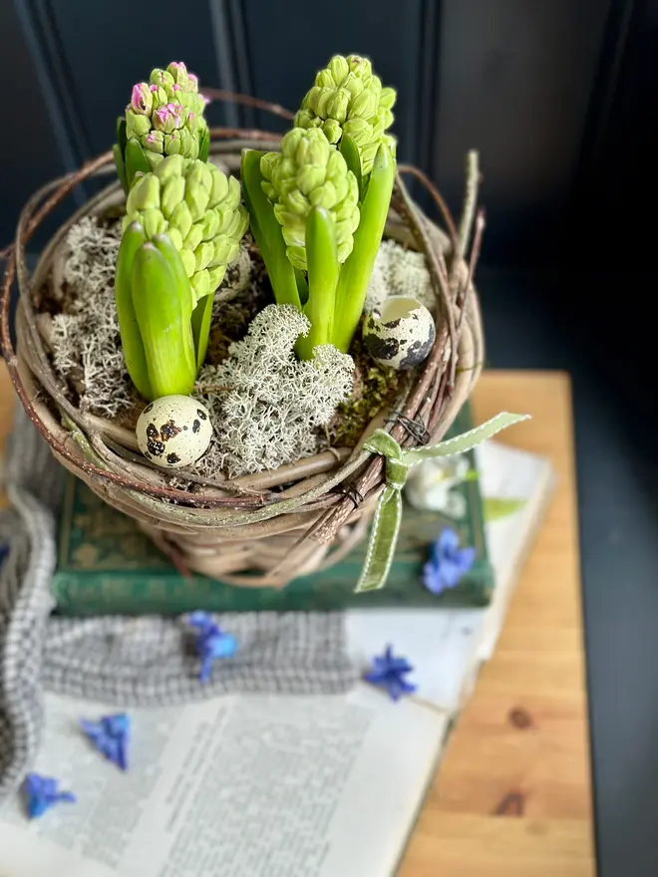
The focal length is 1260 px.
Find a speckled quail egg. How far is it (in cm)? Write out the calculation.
Location: (173, 431)
Edges: (140, 447), (208, 414)
Span in pixels = sqrt((208 - 140)^2 + (447 - 414)^2) = 76 px
Actual span ≈ 2.8 cm
Depth = focal length * actual span / span in pixels = 1260 * 2.8 / 76 = 46.4 cm
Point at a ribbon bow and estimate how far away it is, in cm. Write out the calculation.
Location: (397, 483)
Edges: (355, 589), (502, 412)
Span in pixels = sqrt((502 - 355)^2 + (589 - 412)^2) = 230 px
Actual span ≈ 8.7 cm
Depth = focal length * actual span / span in pixels = 1260 * 8.7 / 230 = 47.7 cm
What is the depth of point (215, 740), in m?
0.572
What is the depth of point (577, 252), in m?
0.811
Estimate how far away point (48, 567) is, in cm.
57.9
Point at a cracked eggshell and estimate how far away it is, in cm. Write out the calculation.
Location: (399, 333)
Edges: (379, 364), (419, 302)
Span in pixels = sqrt((419 - 379)^2 + (364 - 302)^2) = 74 px
Actual span ≈ 2.8 cm
Depth = focal length * actual span / span in pixels = 1260 * 2.8 / 74 = 47.7 cm
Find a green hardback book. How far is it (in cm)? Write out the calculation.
Location: (160, 589)
Edges: (55, 574), (486, 559)
Span in pixels = sqrt((486 - 55)^2 + (574 - 559)^2) = 431 px
Actual span ≈ 20.1 cm
Depth = focal length * actual span / span in pixels = 1260 * 20.1 / 431 = 58.8 cm
